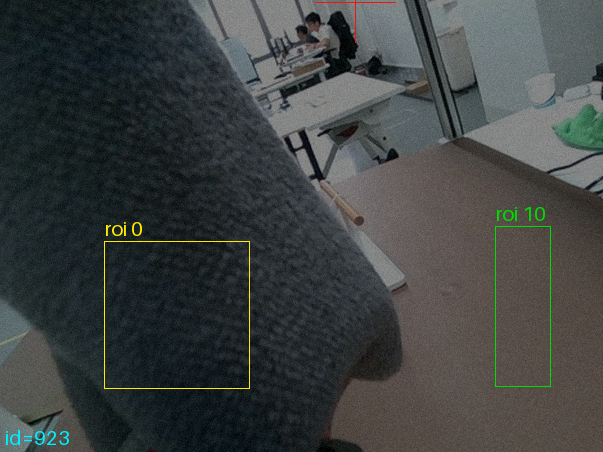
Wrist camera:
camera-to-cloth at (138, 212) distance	92 millimeters.
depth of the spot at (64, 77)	88 millimeters.
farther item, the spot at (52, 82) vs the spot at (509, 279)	The spot at (509, 279).
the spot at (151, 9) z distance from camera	97 millimeters.
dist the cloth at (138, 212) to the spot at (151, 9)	39 millimeters.
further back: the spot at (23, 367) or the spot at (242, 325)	The spot at (23, 367).
